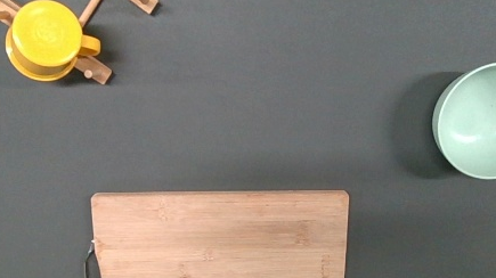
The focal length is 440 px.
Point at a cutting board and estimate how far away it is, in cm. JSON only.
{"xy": [210, 275], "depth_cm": 59.1}
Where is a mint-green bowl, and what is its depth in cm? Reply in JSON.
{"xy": [494, 121], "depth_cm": 53.7}
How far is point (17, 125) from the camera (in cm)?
56.1
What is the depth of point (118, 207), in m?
0.571
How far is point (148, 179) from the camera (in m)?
0.574
